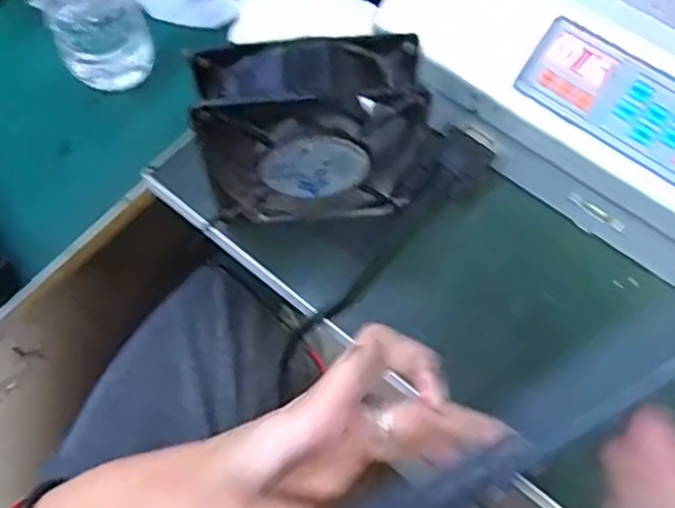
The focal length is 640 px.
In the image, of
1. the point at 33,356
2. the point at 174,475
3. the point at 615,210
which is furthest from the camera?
the point at 33,356

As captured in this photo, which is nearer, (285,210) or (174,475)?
(174,475)

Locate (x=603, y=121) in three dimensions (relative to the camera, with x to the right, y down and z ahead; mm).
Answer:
(138, -68, 334)

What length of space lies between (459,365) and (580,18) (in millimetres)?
228

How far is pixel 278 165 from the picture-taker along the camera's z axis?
13.80 inches

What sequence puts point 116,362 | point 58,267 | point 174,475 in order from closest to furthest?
point 174,475
point 58,267
point 116,362

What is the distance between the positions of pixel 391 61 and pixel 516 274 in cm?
17.0

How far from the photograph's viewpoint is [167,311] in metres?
0.51

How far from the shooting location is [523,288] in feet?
1.40

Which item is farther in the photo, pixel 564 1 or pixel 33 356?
pixel 33 356

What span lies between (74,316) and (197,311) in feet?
2.59

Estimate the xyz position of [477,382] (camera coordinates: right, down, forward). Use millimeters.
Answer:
(95, 87, 437)

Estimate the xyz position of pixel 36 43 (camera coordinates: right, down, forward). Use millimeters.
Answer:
(-236, -164, 503)

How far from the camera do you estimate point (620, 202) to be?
1.211ft

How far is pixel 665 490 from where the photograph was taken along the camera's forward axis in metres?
0.23

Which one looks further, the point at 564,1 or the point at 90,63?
the point at 90,63

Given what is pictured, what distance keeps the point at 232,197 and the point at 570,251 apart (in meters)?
0.22

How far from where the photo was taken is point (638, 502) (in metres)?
0.24

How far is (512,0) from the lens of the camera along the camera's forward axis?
13.64 inches

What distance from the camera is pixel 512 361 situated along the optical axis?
432 mm

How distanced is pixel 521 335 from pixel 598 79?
17.5 centimetres

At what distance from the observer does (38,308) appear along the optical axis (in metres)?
1.16

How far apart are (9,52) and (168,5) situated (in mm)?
128
